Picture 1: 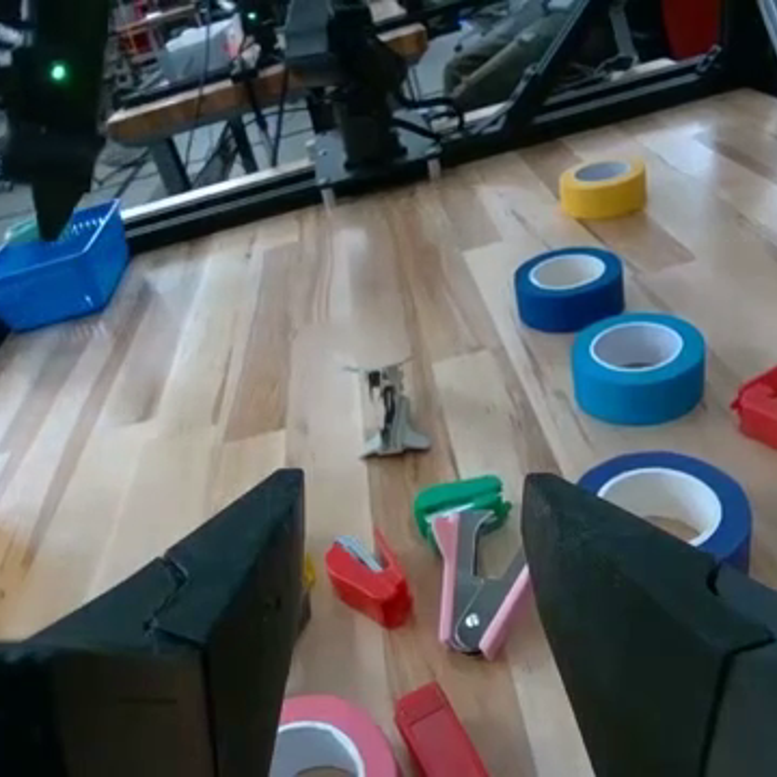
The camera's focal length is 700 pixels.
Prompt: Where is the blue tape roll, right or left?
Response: right

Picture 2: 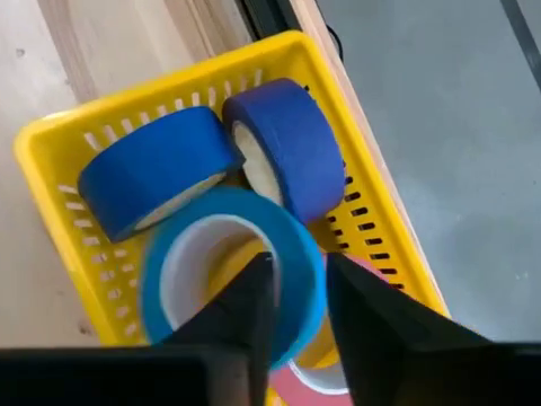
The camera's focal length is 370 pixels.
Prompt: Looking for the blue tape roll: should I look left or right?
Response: left

